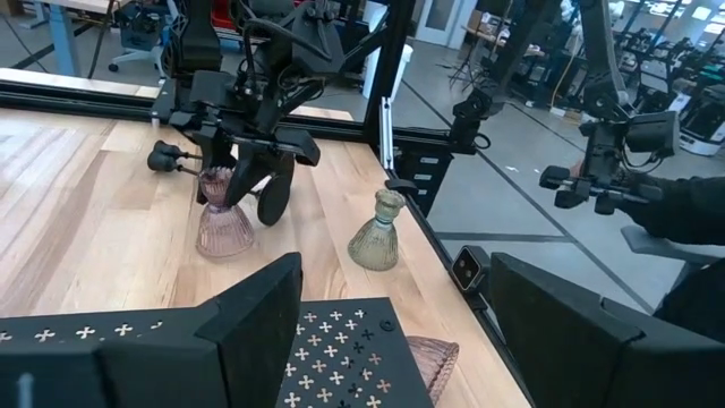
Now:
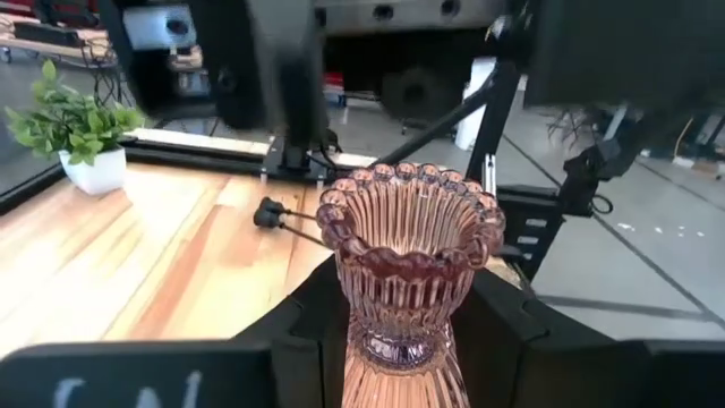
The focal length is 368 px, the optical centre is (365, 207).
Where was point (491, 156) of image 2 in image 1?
[386, 99]
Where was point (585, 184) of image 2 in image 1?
[470, 124]
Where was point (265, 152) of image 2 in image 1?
[155, 95]
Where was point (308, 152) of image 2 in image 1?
[204, 94]
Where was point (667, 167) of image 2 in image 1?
[546, 116]
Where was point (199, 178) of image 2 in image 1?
[78, 123]
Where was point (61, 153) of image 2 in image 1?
out of view
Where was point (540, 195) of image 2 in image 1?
[434, 136]
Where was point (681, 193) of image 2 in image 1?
[555, 138]
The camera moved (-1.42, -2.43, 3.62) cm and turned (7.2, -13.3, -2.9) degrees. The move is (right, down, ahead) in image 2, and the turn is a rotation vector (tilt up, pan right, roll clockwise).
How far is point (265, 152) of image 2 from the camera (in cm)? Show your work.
In image 1: (155, 95)
Lens distortion: small
Without the rotation = (155, 95) rotated by (-7.2, 13.3, 2.9) degrees = (265, 145)
Parallax in y = 145 - 152 = -7 px, too small to triangulate
Estimated depth ≈ 78.0 cm
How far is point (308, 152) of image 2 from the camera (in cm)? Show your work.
In image 1: (204, 94)
Lens distortion: small
Without the rotation = (204, 94) rotated by (-7.2, 13.3, 2.9) degrees = (305, 144)
Parallax in y = 144 - 152 = -8 px, too small to triangulate
Estimated depth ≈ 73.3 cm
